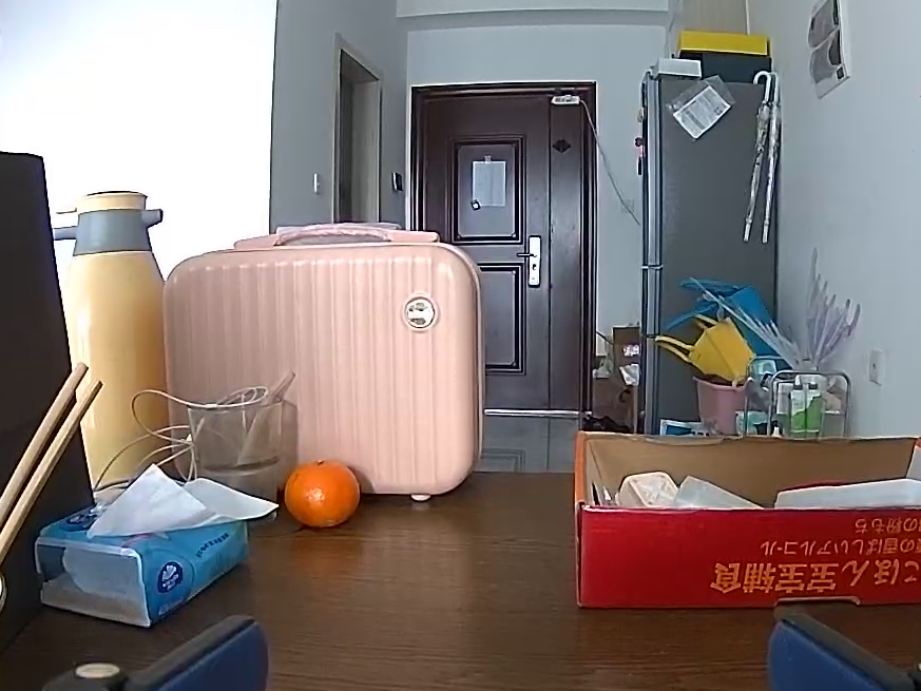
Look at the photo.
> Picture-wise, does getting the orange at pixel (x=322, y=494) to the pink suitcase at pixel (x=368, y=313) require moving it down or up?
up
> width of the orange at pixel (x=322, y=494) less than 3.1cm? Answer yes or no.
No
